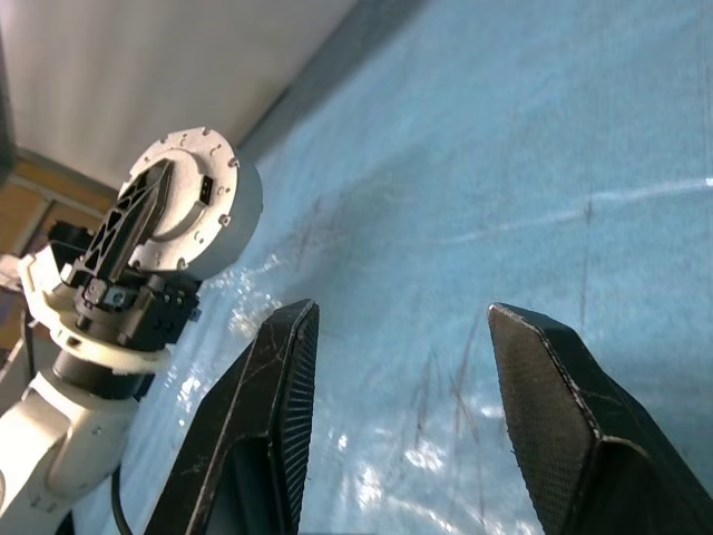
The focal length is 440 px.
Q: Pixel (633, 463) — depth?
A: about 6.0 cm
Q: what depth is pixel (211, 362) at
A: about 41.3 cm
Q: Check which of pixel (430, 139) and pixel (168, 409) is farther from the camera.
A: pixel (168, 409)
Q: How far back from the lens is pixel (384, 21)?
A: about 44.9 cm
